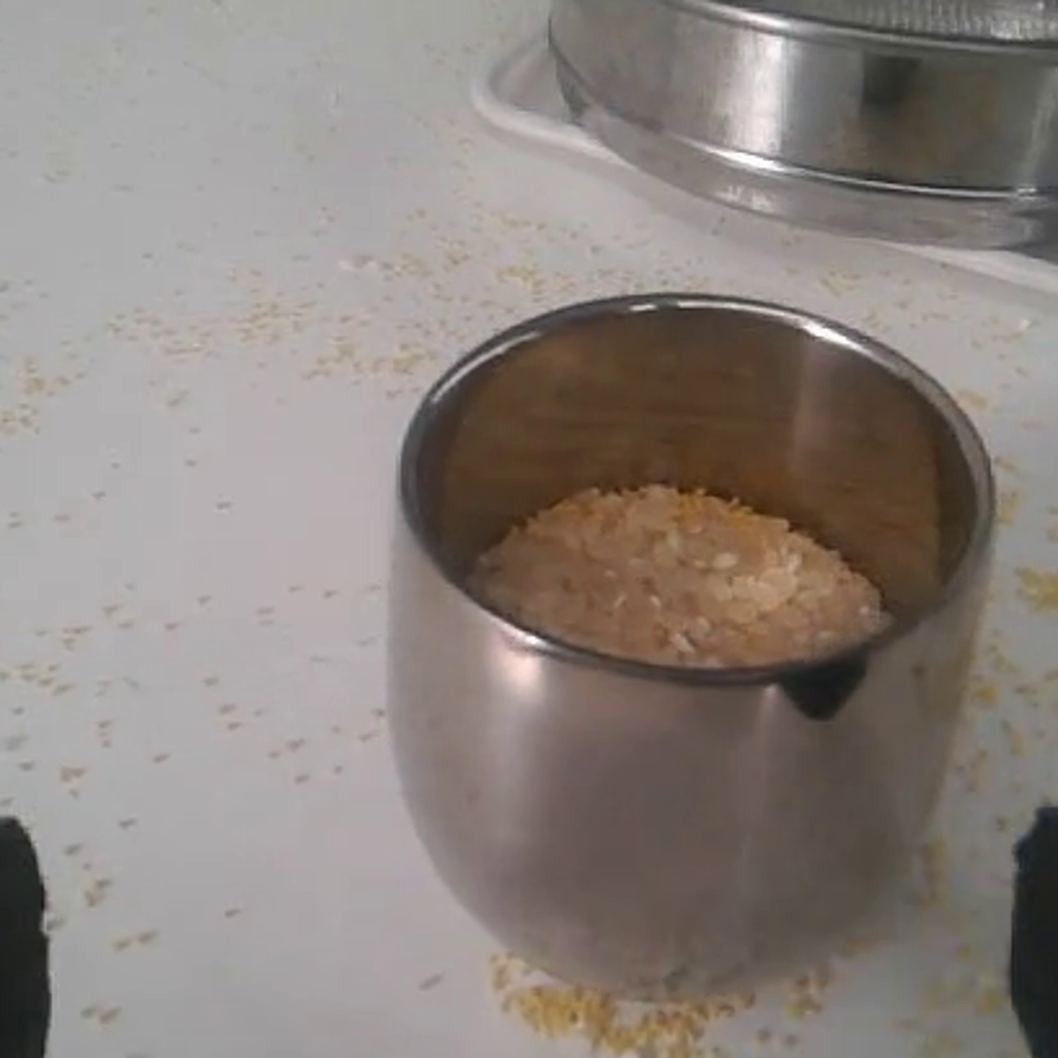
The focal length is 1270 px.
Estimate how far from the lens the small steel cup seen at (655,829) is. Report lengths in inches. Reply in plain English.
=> Seen from the camera, the small steel cup seen at (655,829) lies at a depth of 5 in.
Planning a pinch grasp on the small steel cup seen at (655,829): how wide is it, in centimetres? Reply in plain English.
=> To grasp the small steel cup seen at (655,829), the gripper must open about 7 cm.
